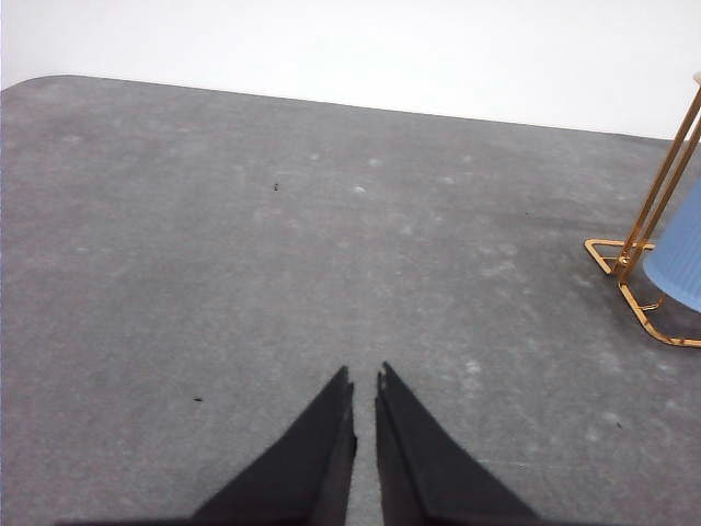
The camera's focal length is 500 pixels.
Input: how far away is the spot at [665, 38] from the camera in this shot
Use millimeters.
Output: I'd estimate 658 mm.
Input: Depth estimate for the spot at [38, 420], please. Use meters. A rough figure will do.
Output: It's 0.23 m away.
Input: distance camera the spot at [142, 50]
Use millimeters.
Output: The depth is 666 mm.
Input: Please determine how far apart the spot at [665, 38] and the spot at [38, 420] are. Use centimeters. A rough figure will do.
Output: About 79 cm apart.
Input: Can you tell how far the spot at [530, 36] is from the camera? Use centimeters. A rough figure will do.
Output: It's roughly 66 cm from the lens.
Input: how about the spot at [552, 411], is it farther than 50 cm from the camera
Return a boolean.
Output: False
